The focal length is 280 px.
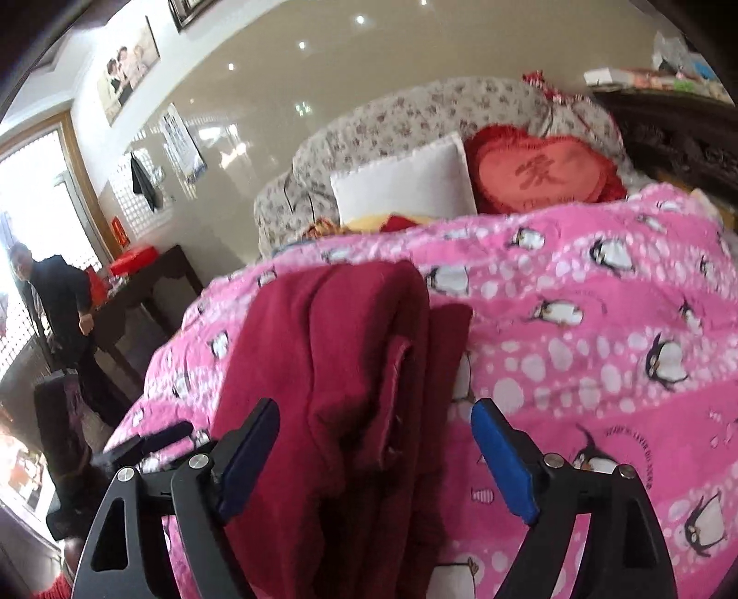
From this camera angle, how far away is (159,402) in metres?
0.35

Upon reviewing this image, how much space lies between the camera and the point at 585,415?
0.13 m

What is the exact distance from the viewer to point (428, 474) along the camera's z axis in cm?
14.9

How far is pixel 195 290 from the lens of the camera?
1.74m

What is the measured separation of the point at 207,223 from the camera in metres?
1.42

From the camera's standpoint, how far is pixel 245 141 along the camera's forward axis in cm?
104.4

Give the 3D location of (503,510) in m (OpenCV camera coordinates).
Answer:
(0.071, 0.099, 0.117)

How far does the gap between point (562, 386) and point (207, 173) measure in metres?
1.70

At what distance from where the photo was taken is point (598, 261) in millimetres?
206

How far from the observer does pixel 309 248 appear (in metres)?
0.52

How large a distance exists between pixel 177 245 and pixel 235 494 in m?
2.06

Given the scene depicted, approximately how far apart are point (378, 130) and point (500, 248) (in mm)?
671

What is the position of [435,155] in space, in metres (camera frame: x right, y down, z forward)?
(0.169, -0.445, 0.639)

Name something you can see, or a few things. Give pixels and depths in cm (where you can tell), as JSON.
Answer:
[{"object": "dark table", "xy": [152, 281], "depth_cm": 139.0}, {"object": "garment", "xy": [332, 368]}, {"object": "person", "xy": [60, 295]}]

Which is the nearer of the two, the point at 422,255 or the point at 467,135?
the point at 422,255

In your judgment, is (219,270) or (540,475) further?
(219,270)

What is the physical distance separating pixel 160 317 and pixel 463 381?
2748 mm

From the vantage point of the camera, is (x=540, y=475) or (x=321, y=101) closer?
(x=540, y=475)
